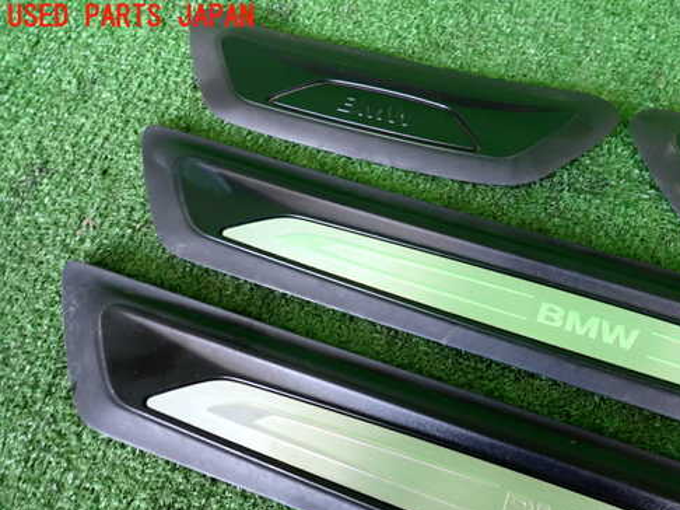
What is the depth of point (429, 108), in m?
0.496
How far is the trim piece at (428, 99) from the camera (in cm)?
51.0
